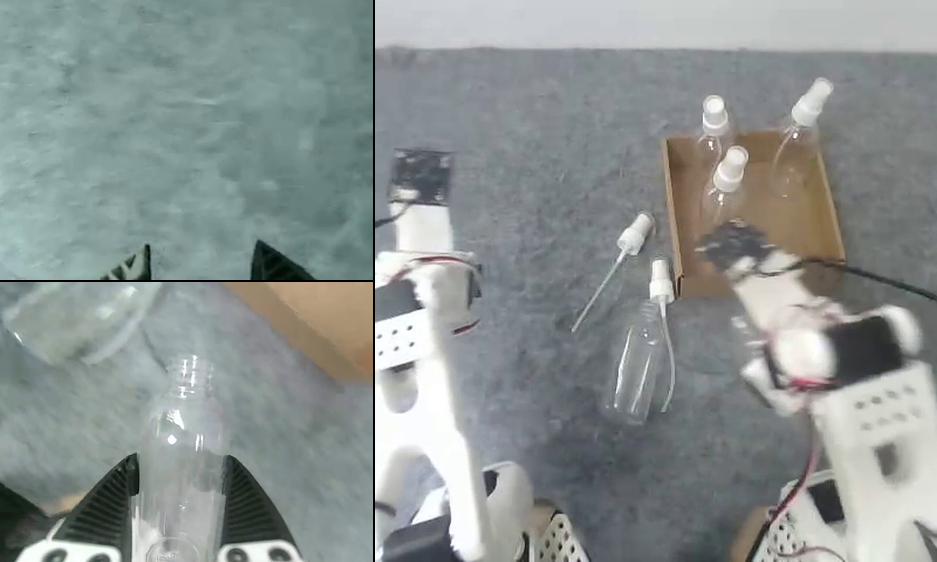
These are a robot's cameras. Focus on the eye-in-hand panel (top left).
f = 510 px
Prompt: 0.39 m — is the spot at pixel (285, 9) closer than that to the camera? Answer in JSON.
Response: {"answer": true}

Prompt: Give me the range from the camera to the spot at pixel (136, 0). In m, please. Answer in JSON.
Response: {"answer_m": 0.224}

Prompt: what is distance between the spot at pixel (110, 81) and the spot at pixel (136, 0)
In m, please. Answer in JSON.
Response: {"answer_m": 0.037}

Prompt: The spot at pixel (68, 12) — depth, in m? Answer in JSON.
Response: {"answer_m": 0.229}

Prompt: Distance of the spot at pixel (289, 201) from camera < 0.08 m? Answer in JSON.
Response: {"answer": false}

Prompt: Would the spot at pixel (112, 113) be more than 0.53 m from the camera in this shot? Answer in JSON.
Response: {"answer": false}

